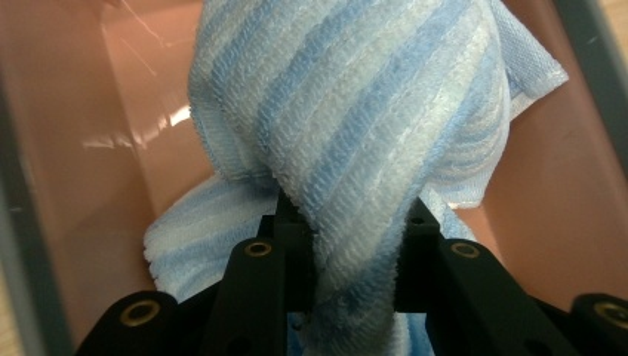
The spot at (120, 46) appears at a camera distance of 6.8 inches.
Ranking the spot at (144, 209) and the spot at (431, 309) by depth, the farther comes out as the spot at (144, 209).
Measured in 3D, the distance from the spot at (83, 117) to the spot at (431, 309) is 5.6 inches.
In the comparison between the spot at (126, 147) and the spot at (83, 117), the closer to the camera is the spot at (83, 117).
